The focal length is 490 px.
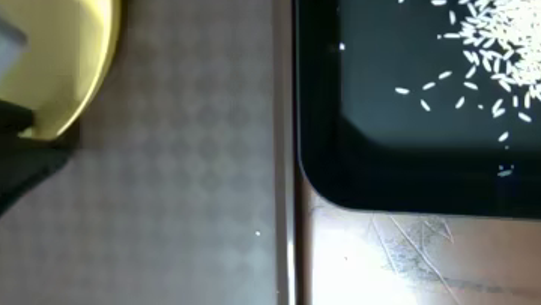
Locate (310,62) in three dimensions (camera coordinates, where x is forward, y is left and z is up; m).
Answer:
(0.234, -0.020, 0.043)

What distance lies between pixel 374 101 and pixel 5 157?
0.18m

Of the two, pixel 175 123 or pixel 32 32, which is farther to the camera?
pixel 32 32

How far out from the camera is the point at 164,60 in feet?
0.90

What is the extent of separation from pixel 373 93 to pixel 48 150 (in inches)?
7.24

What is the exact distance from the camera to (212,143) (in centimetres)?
27.1

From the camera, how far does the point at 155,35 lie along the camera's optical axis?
27.2 cm

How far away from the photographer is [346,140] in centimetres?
24.5

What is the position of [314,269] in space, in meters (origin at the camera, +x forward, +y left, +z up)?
(0.265, -0.025, -0.065)

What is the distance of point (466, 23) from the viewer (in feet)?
0.71

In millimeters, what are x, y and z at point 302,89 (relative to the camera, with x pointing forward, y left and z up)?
(231, -16, 30)

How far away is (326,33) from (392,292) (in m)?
0.14

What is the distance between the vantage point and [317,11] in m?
0.23

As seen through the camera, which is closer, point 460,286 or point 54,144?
point 460,286

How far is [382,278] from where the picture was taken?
0.829 feet

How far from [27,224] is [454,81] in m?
0.27

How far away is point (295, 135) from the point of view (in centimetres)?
24.3

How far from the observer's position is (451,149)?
0.23 metres

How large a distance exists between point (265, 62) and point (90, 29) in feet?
0.34

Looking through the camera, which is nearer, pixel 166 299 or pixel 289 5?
pixel 289 5

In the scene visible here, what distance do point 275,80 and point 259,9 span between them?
0.04 m

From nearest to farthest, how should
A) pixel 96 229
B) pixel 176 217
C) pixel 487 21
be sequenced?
pixel 487 21 → pixel 176 217 → pixel 96 229

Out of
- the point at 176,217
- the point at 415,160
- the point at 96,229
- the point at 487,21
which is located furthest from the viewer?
the point at 96,229
